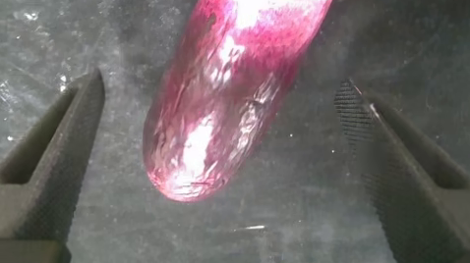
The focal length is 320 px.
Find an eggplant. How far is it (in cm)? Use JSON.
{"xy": [239, 70], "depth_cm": 9.7}
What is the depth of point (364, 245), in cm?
21.5
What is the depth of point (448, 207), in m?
0.073
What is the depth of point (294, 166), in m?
0.173
